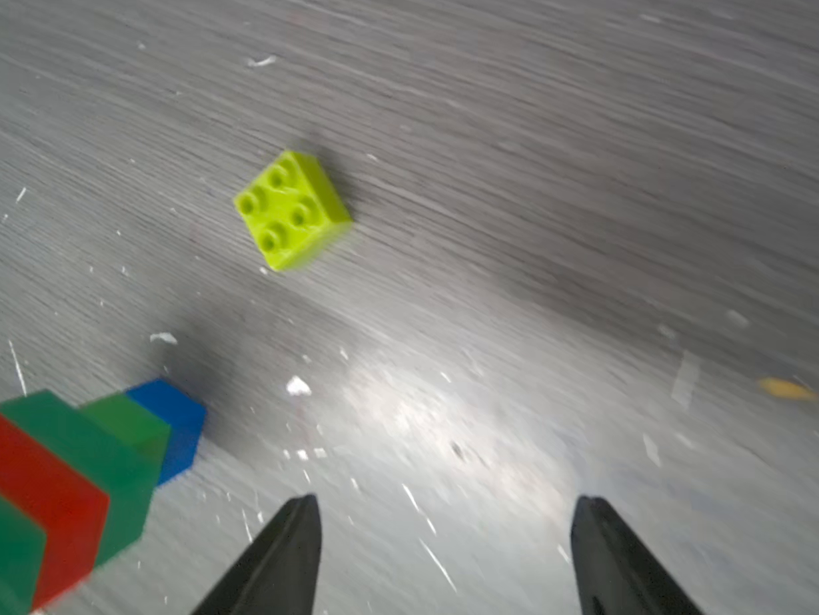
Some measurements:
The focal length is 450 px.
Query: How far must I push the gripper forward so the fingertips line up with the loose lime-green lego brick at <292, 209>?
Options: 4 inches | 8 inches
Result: 4 inches
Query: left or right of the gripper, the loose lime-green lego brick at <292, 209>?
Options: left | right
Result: left
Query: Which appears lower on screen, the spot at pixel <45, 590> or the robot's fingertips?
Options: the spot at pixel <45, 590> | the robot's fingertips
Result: the spot at pixel <45, 590>
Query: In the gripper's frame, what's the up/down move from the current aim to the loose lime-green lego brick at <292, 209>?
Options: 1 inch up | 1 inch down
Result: 1 inch up
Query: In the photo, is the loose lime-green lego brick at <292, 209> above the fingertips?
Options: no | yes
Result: yes
